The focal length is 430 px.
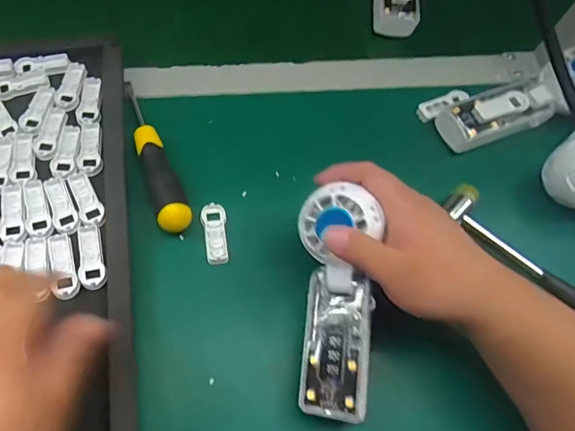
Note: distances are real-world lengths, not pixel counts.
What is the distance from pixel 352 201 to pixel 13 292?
234 mm

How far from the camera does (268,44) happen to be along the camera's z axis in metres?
0.580

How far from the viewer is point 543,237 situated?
1.511 feet

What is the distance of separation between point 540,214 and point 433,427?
23.0 cm

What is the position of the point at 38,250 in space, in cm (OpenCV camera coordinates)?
(-21.4, 3.0, 34.1)

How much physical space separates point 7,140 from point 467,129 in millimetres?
440

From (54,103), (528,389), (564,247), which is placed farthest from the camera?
(564,247)

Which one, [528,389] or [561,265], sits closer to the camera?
[528,389]

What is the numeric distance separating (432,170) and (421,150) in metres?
0.024

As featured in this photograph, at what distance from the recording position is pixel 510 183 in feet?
1.501

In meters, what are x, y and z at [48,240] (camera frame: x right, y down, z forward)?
(-0.208, 0.021, 0.346)

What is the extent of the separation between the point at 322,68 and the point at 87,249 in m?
0.315

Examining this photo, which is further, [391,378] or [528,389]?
[391,378]

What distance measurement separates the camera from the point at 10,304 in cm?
23.1

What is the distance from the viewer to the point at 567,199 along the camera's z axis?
44.2cm

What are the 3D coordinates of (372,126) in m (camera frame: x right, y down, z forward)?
(0.084, -0.092, 0.482)

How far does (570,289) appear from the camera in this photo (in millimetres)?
401

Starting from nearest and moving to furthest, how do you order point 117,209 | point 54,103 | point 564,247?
point 117,209 → point 54,103 → point 564,247

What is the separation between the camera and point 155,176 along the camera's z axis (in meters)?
0.392

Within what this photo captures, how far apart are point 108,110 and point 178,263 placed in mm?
167

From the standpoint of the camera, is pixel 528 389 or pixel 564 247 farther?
pixel 564 247

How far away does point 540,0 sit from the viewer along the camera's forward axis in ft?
0.793

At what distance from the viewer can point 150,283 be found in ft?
1.226
